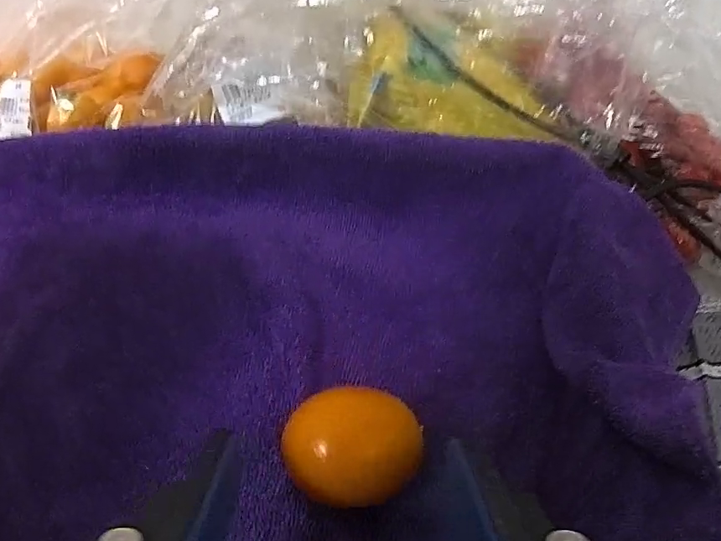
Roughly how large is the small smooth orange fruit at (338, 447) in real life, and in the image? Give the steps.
True size ≈ 3.7 cm
Edge pixels: (280, 447), (424, 447)
Size in pixels = 424 − 280 = 144 px
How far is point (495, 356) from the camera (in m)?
0.167
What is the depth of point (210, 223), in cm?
20.4
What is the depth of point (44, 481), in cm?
13.9
